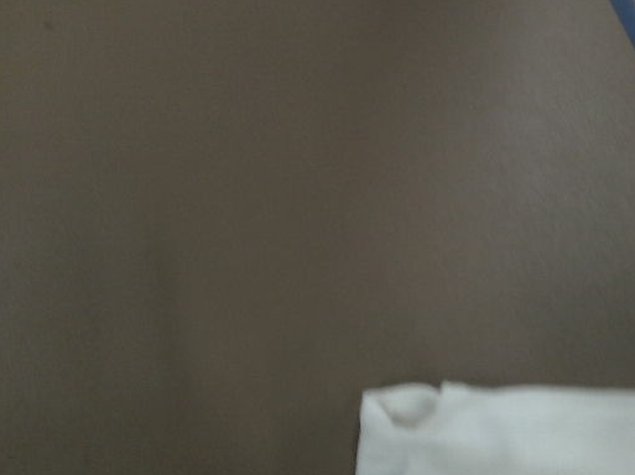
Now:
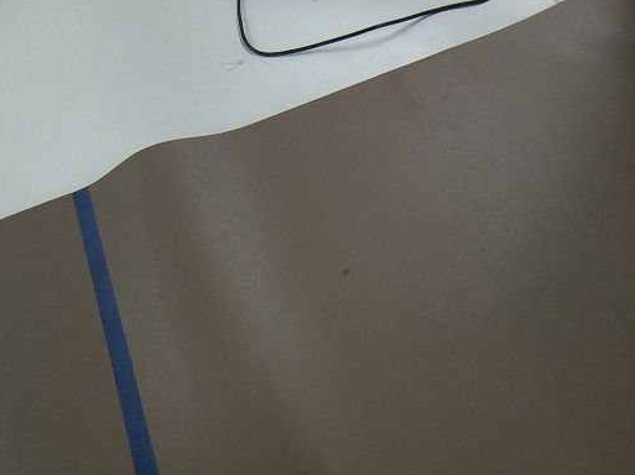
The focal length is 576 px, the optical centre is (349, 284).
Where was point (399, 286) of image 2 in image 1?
[101, 70]
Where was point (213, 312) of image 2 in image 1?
out of view
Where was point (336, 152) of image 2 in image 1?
out of view
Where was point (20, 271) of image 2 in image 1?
out of view
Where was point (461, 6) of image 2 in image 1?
out of view
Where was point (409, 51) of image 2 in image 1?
out of view
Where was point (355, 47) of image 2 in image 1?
out of view
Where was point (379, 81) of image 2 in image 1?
out of view
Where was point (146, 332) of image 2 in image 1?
out of view
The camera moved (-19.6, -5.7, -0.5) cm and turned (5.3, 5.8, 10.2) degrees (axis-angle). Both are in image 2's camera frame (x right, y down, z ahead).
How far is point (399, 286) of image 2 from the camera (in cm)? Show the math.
In image 1: (101, 70)
Lens distortion: small
Corrected for the turn = (101, 70) rotated by (-5.3, -5.8, -10.2) degrees = (6, 172)
Parallax in x = 6 - 399 = -393 px
Pixels from centre = 6 - 349 = -343 px
Depth = (focal length * move right - pixels from centre * move ahead) / parallax = (576 * (-19.6) - (-343) * (-0.5)) / (-393) = (-11289.6 - 171.5) / (-393) = -11461.1 / (-393) = 29.2 cm
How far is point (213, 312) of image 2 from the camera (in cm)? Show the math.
In image 1: out of view, so can't triangulate
Estimated depth: about 29.4 cm
